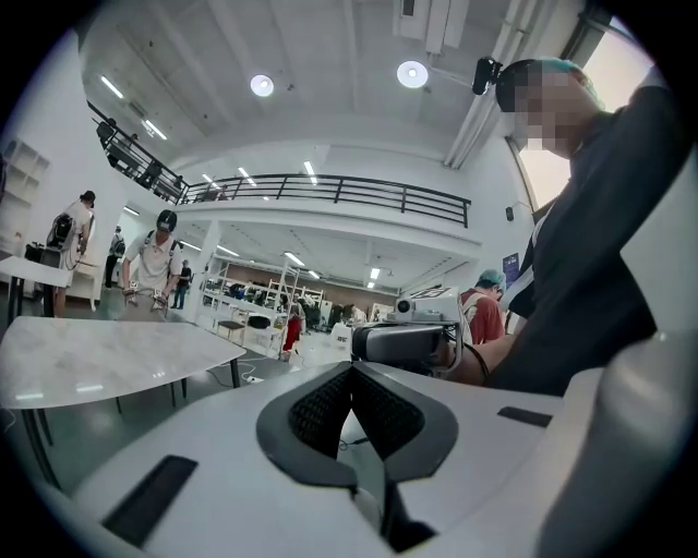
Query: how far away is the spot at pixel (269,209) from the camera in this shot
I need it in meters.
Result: The camera sees the spot at pixel (269,209) at a depth of 2.72 meters.
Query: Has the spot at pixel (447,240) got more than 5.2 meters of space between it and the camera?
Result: No
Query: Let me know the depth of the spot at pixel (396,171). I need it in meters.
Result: The spot at pixel (396,171) has a depth from the camera of 3.03 meters.
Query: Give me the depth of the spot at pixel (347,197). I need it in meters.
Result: From where the picture was taken, the spot at pixel (347,197) is about 2.92 meters away.
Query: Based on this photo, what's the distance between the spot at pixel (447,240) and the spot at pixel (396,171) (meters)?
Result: Going straight from the spot at pixel (447,240) to the spot at pixel (396,171) covers 1.88 meters.
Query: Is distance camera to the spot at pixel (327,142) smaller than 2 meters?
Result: No
